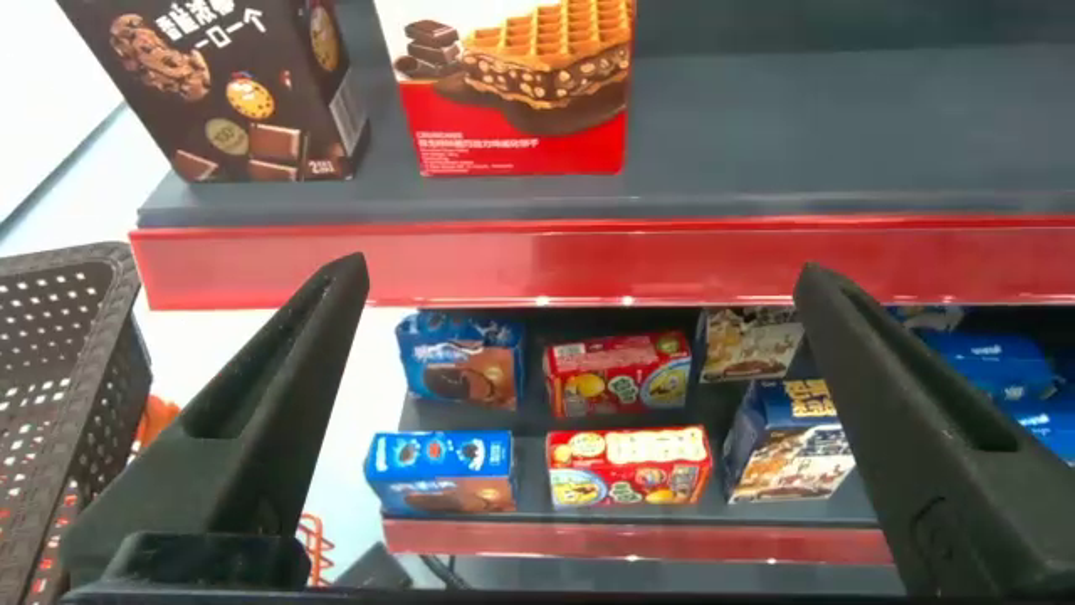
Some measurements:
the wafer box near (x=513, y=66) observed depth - 21.9 centimetres.
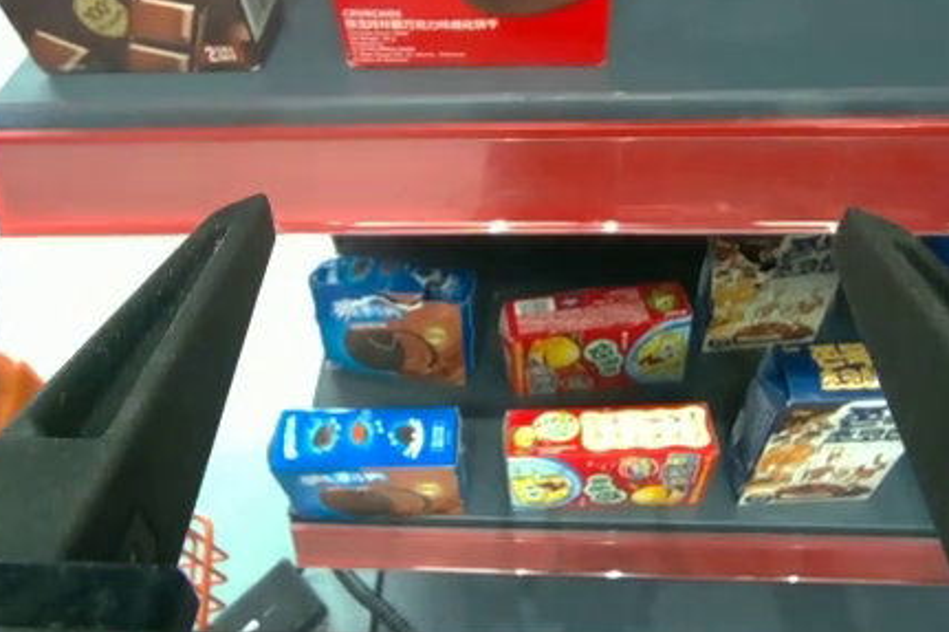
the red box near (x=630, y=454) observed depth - 50.1 centimetres.
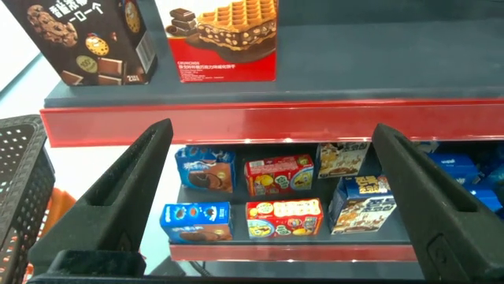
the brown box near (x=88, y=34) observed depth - 22.0 centimetres.
